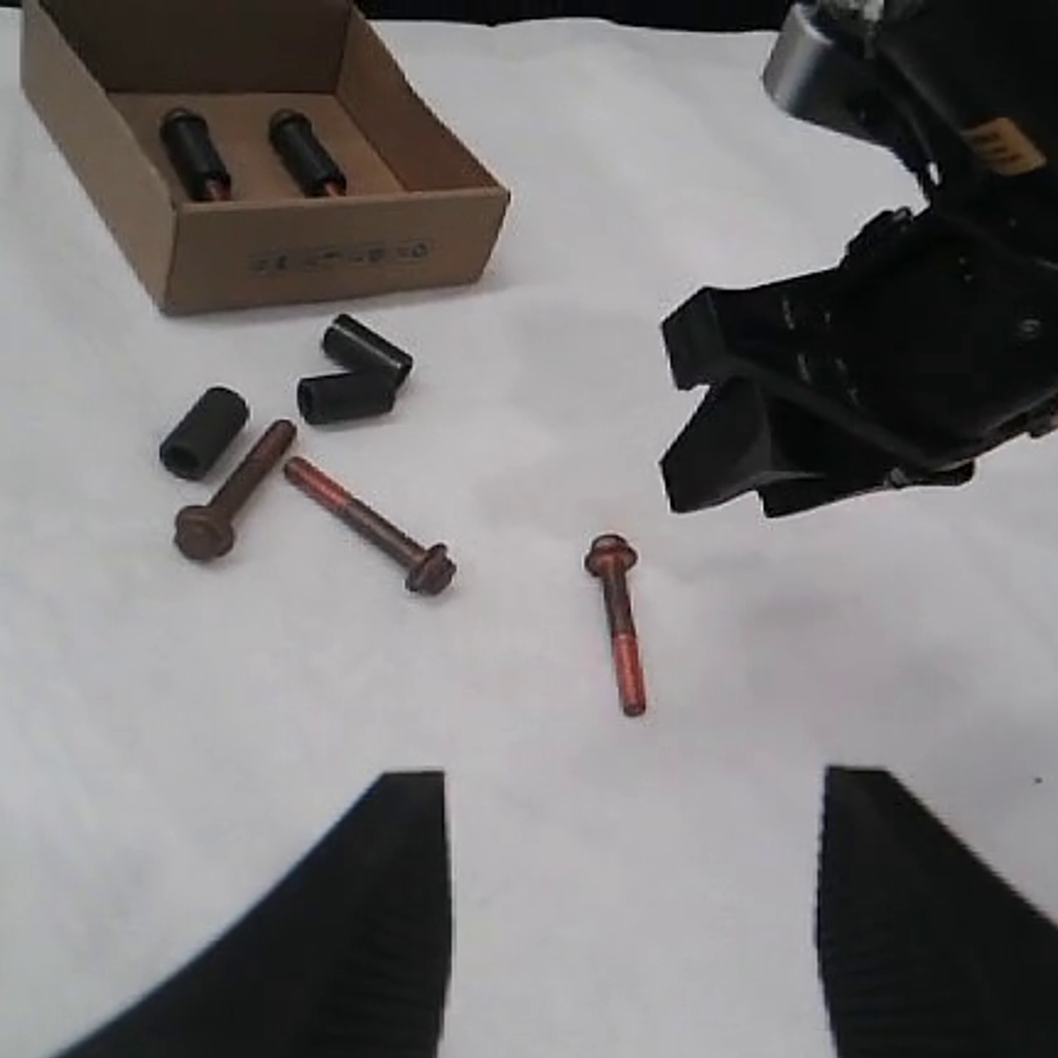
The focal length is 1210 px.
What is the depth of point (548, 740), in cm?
42.2
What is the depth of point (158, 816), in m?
0.34
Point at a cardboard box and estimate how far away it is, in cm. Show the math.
Location: (339, 241)
Opposite edges: (65, 158), (477, 158)
Apparent size = 477 - 65 = 412 px
Real size ≈ 16.4 cm
Distance = focal length * real size / apparent size = 1210 * 16.4 / 412 = 48.2 cm
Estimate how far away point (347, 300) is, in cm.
51.1
